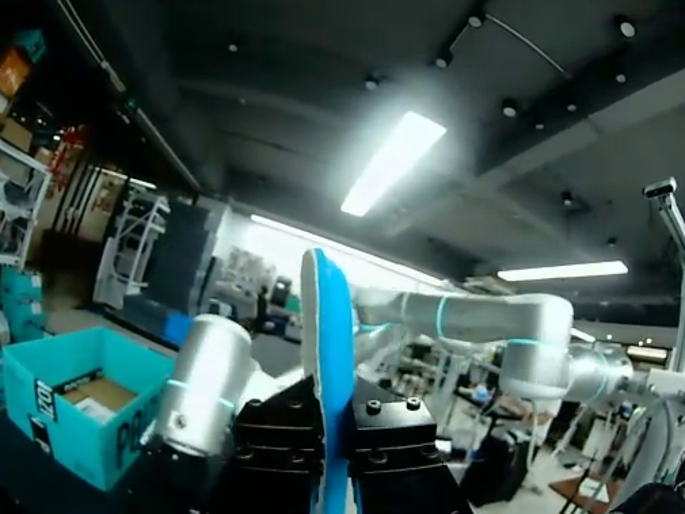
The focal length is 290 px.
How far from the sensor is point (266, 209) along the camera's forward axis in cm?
437.5

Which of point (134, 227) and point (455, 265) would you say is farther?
point (455, 265)

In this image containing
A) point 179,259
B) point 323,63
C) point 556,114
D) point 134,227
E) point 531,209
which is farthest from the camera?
point 134,227

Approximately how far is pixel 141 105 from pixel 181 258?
6.361 feet

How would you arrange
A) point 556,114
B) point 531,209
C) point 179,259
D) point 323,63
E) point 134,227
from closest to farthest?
1. point 556,114
2. point 323,63
3. point 179,259
4. point 531,209
5. point 134,227

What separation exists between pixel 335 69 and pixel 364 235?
294.1cm

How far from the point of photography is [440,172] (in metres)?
2.746

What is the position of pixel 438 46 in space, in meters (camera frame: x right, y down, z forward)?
(0.640, -1.394, 1.436)

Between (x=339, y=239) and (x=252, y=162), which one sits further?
(x=339, y=239)

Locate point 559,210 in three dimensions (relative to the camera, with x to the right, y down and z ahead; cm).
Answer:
(257.3, -58.7, 265.7)

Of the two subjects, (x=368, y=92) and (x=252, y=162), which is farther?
(x=252, y=162)

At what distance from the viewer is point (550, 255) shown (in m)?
3.283

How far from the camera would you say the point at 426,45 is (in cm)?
145.9

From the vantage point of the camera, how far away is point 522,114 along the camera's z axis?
165.1 centimetres

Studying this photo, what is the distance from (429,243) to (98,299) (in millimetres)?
5371

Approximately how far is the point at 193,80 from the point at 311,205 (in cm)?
270.7

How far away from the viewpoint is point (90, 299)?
2.976m

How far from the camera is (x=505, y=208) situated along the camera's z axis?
280.3 centimetres

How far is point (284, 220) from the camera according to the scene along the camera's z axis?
440.0cm

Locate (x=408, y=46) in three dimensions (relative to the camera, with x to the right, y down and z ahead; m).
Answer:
(0.457, -1.430, 1.521)

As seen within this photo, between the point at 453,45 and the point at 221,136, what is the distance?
2.888 m

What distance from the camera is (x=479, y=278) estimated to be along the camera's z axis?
15.172 feet

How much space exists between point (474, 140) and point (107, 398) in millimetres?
2786
